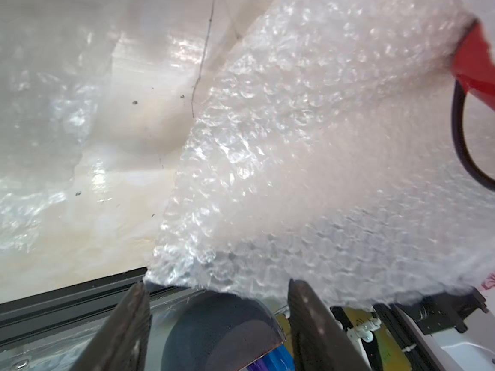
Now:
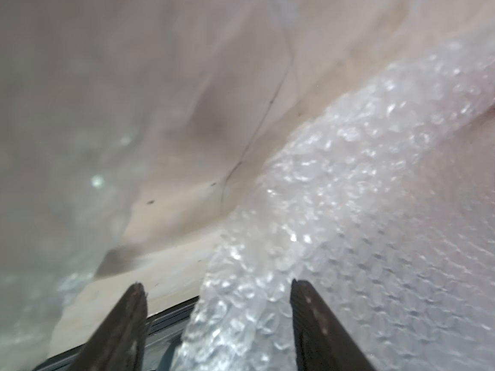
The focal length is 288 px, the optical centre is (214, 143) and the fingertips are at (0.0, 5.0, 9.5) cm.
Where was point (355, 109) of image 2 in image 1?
[275, 35]
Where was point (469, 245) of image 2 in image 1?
[426, 183]
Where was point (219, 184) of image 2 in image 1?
[187, 97]
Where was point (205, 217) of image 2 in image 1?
[182, 134]
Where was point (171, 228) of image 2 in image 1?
[155, 139]
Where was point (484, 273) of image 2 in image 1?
[436, 203]
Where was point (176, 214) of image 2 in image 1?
[157, 122]
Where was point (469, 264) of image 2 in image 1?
[424, 197]
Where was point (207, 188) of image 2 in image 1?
[178, 99]
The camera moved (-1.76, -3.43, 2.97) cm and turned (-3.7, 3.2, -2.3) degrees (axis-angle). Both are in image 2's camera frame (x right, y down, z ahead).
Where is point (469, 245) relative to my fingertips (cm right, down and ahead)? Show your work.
Same point in image 1: (426, 183)
Lens distortion: small
With the camera's turn undone = (426, 183) rotated by (3.7, -3.2, 2.3) degrees = (399, 171)
Parallax in y = 171 - 245 = -74 px
Pixels from centre = 171 - 143 = 28 px
Depth = (focal length * move down - pixels from centre * move ahead) / parallax = (288 * (-3.43) - 28 * 2.97) / (-74) = (-987.84 - 83.16) / (-74) = -1071 / (-74) = 14.5 cm
Right of the camera: about 12.9 cm
Down from the camera: about 4.8 cm
From the fingertips = (right, down, depth) - fingertips = (12.9, 4.8, 14.5) - (0.0, 5.0, 9.5) = (12.9, -0.2, 5.0) cm
Between the fingers? no
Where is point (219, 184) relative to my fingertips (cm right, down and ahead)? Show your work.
Same point in image 1: (187, 97)
Lens distortion: small
With the camera's turn undone = (187, 97) rotated by (3.7, -3.2, 2.3) degrees = (173, 76)
Parallax in y = 76 - 184 = -108 px
Pixels from centre = 76 - 143 = -67 px
Depth = (focal length * move down - pixels from centre * move ahead) / parallax = (288 * (-3.43) - (-67) * 2.97) / (-108) = (-987.84 - (-198.99)) / (-108) = -788.85 / (-108) = 7.3 cm
Right of the camera = (x - centre x) * depth / focal length = (219 - 214) * 7.3 / 288 = 0.1 cm
Down from the camera = (y - centre y) * depth / focal length = (184 - 143) * 7.3 / 288 = 1.0 cm
From the fingertips = (right, down, depth) - fingertips = (0.1, 1.0, 7.3) - (0.0, 5.0, 9.5) = (0.1, -4.0, -2.2) cm
Between the fingers? no
